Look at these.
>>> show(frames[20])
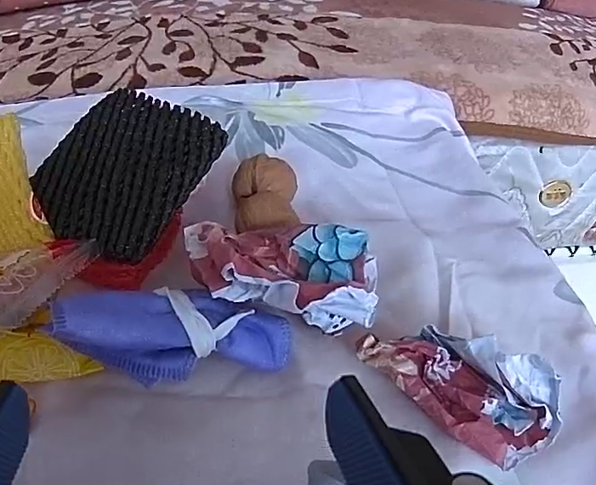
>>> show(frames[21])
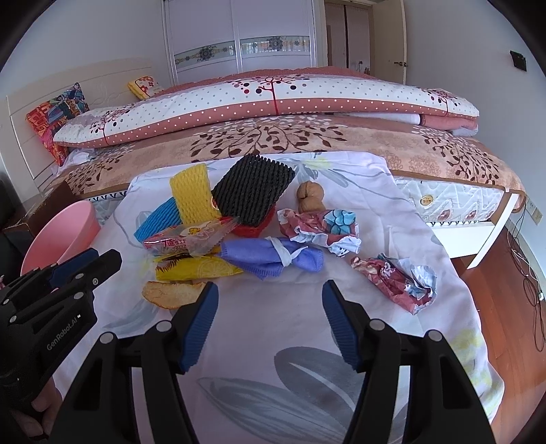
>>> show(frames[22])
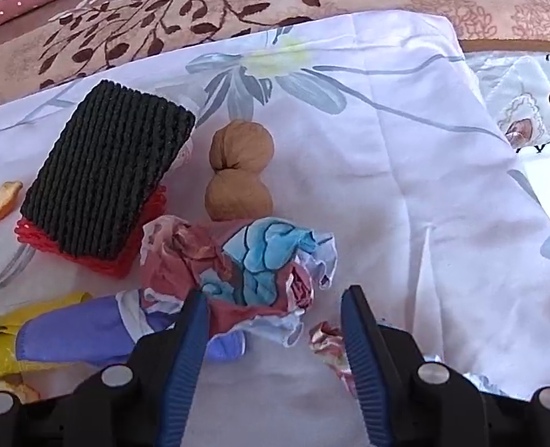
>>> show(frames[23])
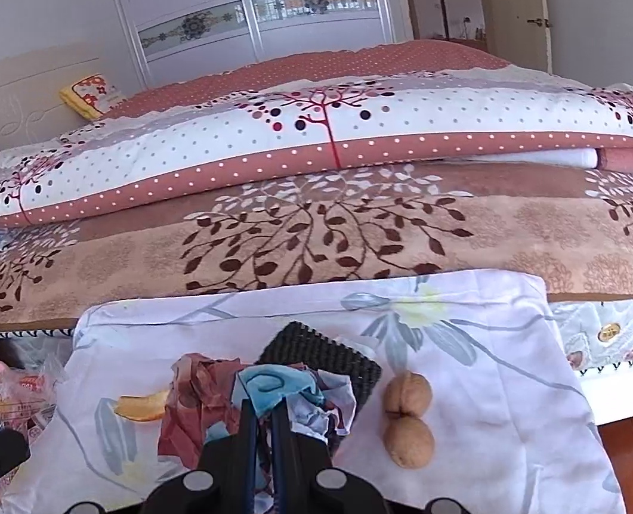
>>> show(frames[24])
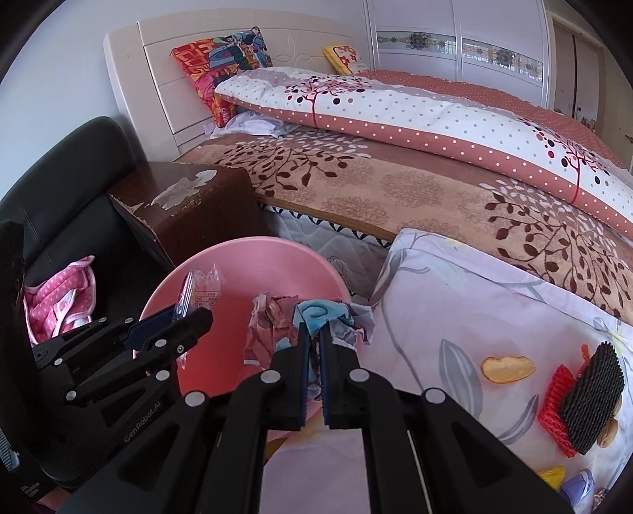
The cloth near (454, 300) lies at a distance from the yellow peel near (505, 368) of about 92 mm.
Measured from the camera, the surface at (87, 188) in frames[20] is 238 mm away.
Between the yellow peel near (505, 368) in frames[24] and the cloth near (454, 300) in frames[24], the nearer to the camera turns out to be the yellow peel.
